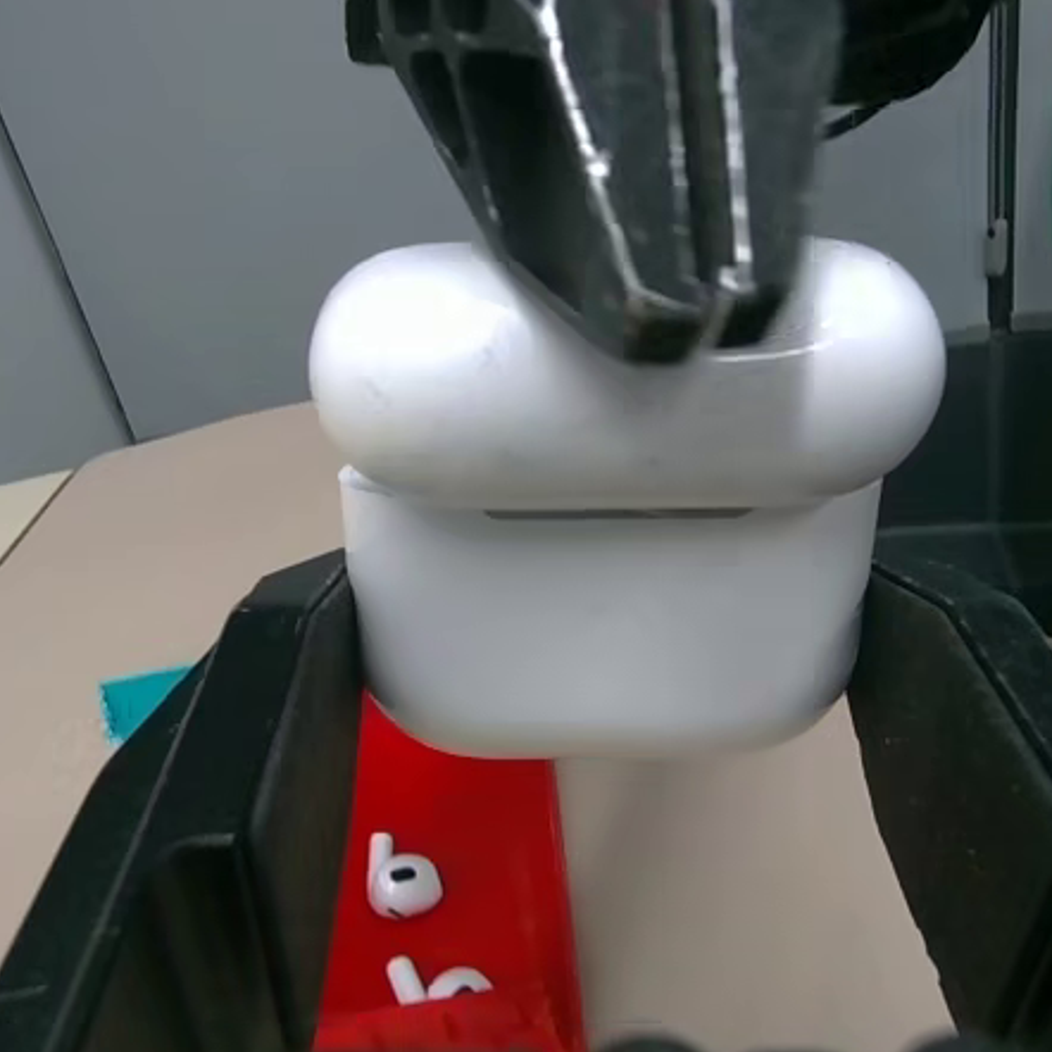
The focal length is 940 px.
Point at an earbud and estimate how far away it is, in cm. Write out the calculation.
Position in the image: (401, 879)
Edges: (367, 875), (439, 875)
Span in pixels = 439 − 367 = 72 px
Physical span ≈ 1.8 cm
Depth = focal length × physical span / span in pixels = 940 × 1.8 / 72 = 23.5 cm
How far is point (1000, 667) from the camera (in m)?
0.069
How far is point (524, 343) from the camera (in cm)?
6.7
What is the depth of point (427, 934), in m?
0.222
